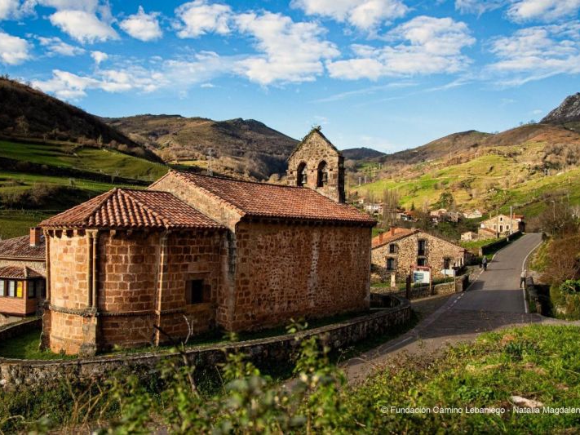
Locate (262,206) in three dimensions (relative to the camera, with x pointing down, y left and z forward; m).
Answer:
(-0.46, 1.12, 17.49)

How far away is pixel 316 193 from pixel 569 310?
1588 cm

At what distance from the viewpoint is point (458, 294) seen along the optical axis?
32065 millimetres

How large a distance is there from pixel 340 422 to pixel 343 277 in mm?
16447

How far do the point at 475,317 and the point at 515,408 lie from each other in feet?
52.6

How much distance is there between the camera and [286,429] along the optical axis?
4.09 metres

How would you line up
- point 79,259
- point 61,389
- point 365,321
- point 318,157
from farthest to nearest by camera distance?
point 318,157 > point 365,321 > point 79,259 > point 61,389

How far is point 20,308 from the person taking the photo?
89.0 ft

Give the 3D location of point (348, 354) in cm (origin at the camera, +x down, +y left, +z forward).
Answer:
(505, -216, 1614)

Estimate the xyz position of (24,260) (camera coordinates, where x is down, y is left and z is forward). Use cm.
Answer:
(282, 1727, 2794)

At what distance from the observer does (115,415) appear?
10.8 meters

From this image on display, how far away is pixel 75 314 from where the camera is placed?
1385 centimetres

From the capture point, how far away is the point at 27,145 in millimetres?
77910

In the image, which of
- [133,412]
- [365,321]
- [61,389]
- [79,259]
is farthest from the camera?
[365,321]

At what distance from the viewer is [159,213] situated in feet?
48.8

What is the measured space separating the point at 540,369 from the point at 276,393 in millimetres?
8881

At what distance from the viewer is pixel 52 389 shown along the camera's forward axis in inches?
466

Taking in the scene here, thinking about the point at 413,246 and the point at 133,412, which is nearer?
the point at 133,412

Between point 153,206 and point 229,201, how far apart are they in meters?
2.75

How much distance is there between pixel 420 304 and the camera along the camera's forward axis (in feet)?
93.8

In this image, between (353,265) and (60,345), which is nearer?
(60,345)

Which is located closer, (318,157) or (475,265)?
(318,157)

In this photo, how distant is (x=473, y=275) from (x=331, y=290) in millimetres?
25623
